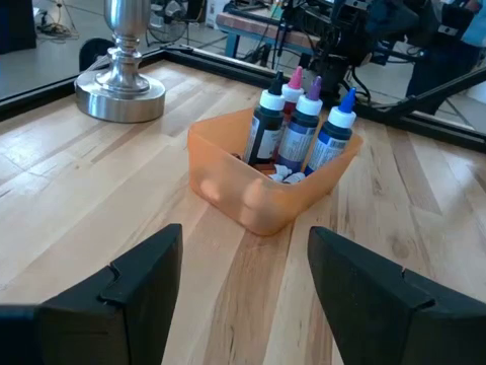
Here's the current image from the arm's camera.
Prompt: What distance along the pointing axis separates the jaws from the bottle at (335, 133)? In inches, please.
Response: Roughly 10.7 inches.

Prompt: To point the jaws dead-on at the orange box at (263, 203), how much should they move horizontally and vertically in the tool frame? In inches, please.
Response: 1.1 inches right, 2.5 inches down.

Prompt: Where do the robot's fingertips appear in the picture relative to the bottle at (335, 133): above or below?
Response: Below.

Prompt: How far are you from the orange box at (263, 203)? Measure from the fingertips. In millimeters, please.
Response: Roughly 196 millimeters.

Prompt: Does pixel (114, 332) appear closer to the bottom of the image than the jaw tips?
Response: Yes.

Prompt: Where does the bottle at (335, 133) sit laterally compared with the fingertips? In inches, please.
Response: 4.6 inches right.

